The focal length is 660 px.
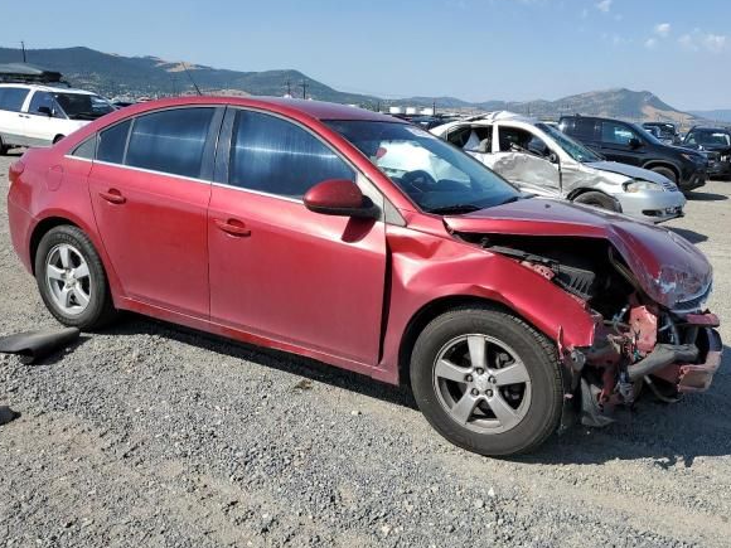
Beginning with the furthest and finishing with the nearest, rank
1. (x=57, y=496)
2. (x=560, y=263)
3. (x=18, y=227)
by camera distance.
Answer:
1. (x=18, y=227)
2. (x=560, y=263)
3. (x=57, y=496)

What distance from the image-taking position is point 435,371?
10.8ft

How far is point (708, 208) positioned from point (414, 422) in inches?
513

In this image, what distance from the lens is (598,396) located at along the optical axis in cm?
303

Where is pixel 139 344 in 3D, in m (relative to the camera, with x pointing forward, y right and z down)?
(4.50, -1.54, 0.48)

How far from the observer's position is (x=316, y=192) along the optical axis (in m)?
3.29

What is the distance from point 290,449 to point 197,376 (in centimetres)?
106

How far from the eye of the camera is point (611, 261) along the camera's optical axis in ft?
10.6

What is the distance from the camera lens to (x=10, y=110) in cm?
1668

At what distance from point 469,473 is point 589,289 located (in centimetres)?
110

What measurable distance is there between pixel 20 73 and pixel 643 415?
2451 cm

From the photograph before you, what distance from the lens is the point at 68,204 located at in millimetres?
4425

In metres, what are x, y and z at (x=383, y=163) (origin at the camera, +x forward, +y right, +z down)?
(3.67, 0.10, -0.62)

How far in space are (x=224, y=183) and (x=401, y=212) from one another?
1135mm

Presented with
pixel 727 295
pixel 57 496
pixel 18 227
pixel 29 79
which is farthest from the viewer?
pixel 29 79

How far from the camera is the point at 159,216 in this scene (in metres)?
3.99

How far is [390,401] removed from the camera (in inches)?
153

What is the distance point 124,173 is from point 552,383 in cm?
294

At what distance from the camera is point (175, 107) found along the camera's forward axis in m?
4.21

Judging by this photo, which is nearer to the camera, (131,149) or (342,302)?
(342,302)

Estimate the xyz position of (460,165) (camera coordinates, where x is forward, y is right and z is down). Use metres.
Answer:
(4.29, 0.62, -0.71)

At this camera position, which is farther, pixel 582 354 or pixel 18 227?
pixel 18 227
